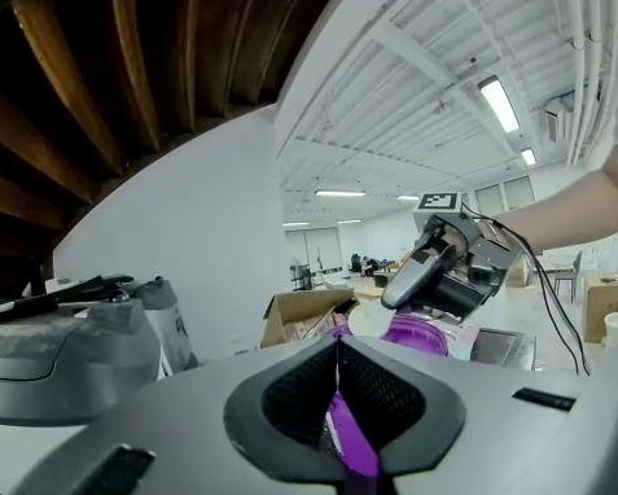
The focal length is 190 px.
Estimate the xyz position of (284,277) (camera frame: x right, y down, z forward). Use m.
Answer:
(-0.213, 0.262, 1.683)

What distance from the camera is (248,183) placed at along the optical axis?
1.516 meters

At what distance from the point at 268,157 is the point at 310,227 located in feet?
12.391

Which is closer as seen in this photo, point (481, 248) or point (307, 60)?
point (481, 248)

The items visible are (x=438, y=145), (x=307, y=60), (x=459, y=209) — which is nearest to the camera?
(x=459, y=209)

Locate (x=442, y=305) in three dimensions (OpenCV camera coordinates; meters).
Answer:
(0.152, 0.069, 0.191)

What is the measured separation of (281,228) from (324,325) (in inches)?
36.20

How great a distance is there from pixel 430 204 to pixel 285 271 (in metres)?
1.528

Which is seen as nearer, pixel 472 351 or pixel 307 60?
pixel 472 351

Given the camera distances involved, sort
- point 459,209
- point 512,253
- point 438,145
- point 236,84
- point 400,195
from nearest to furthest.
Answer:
point 512,253, point 459,209, point 236,84, point 438,145, point 400,195

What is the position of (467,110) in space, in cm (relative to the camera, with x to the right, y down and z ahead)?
(188.4, -167.7, 161.0)

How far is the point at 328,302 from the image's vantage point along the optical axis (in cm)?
118.7

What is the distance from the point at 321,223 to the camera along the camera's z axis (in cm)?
523.2

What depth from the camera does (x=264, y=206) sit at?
5.240 ft

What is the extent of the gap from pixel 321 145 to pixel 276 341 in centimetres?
247.3

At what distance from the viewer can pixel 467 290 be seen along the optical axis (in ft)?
0.594

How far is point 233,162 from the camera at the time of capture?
4.735ft

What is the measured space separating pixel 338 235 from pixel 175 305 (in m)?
5.147

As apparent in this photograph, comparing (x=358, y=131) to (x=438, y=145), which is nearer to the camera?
(x=358, y=131)

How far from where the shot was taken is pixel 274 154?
5.365 ft

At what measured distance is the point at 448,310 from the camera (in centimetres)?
18.7

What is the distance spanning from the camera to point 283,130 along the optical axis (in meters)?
1.761

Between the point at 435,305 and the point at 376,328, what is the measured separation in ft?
0.253
